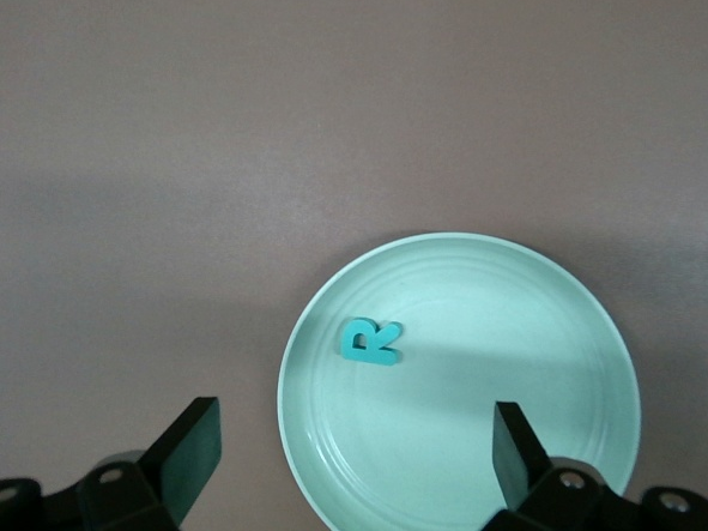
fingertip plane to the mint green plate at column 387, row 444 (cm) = 11.4
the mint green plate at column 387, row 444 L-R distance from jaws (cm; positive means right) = 1.0
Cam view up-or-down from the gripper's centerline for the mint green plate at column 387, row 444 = down
